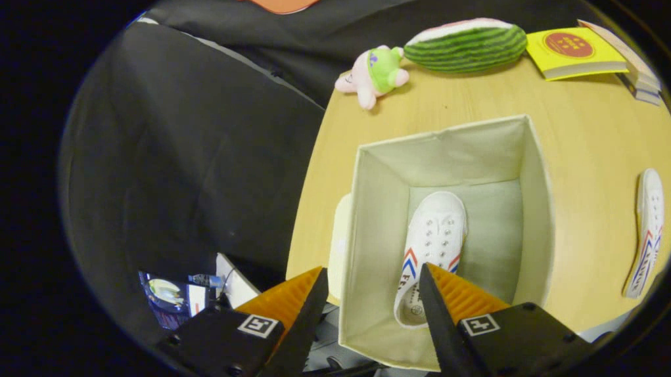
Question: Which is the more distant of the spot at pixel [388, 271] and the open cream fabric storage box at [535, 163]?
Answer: The spot at pixel [388, 271]

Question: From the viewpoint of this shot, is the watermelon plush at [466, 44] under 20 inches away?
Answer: Yes

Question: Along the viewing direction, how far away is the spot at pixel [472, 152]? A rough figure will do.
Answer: Roughly 8 inches

